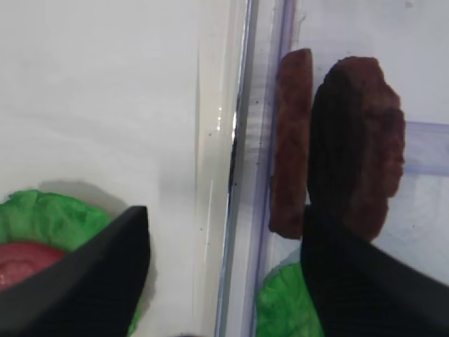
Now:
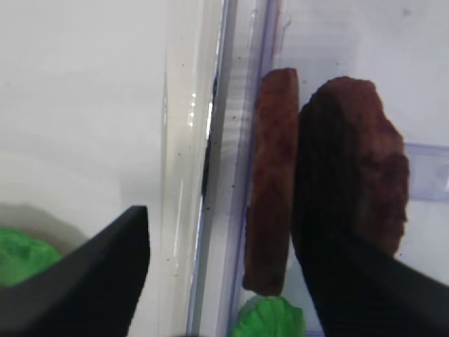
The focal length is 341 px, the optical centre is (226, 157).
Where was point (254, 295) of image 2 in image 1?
[278, 262]
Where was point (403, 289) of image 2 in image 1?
on the gripper
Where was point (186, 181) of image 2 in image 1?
[216, 159]
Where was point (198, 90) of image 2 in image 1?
[226, 79]
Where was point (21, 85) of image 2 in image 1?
[78, 78]
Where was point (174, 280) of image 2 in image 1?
[206, 248]
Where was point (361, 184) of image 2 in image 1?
[365, 134]
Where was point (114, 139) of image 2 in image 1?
[155, 122]
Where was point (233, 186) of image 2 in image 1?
[257, 163]
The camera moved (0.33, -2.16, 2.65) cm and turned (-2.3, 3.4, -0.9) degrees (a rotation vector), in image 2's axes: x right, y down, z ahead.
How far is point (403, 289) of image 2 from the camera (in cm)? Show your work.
Same point in image 1: it moves with the camera, so can't triangulate
Depth ≈ 6.8 cm
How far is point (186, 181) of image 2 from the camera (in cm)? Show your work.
Same point in image 1: (216, 159)
Lens distortion: small
Without the rotation = (216, 159) rotated by (2.3, -3.4, 0.9) degrees = (196, 145)
Parallax in y = 145 - 181 = -36 px
Pixels from centre = 145 - 157 = -12 px
Depth = (focal length · move down - pixels from centre · move ahead) / parallax = (341 · (-2.16) - (-12) · 2.65) / (-36) = (-736.56 - (-31.8)) / (-36) = -704.76 / (-36) = 19.6 cm
